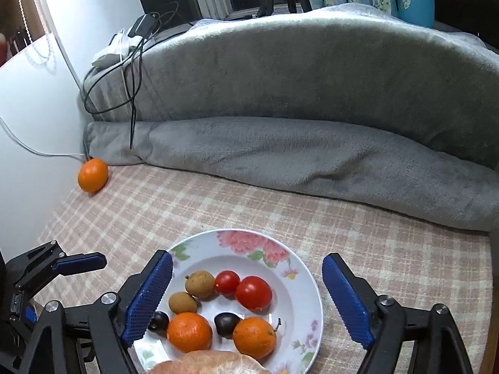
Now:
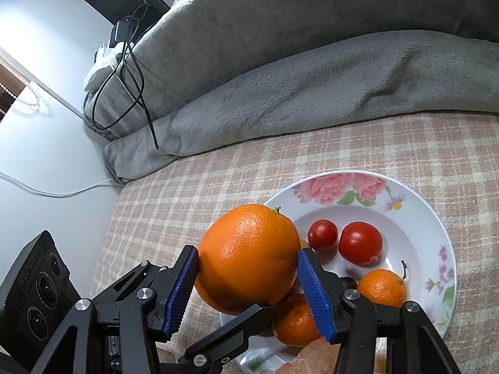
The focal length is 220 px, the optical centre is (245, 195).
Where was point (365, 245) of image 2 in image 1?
[255, 297]
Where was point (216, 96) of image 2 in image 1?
[193, 127]
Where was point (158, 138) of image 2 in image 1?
[134, 139]
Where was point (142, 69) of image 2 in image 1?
[143, 75]
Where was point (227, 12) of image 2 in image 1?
[227, 60]
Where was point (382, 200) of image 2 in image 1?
[282, 267]
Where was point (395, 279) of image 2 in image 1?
[267, 329]
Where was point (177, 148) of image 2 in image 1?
[146, 155]
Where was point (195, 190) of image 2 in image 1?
[148, 199]
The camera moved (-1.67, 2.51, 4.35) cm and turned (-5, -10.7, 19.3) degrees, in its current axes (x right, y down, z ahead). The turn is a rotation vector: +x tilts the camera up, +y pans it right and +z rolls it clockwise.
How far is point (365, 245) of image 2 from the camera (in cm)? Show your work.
Match in image 1: (255, 297)
Lens distortion: too large to triangulate
Estimated depth ≈ 12.7 cm
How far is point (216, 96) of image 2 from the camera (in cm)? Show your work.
Match in image 1: (193, 127)
Lens distortion: too large to triangulate
Estimated depth ≈ 26.9 cm
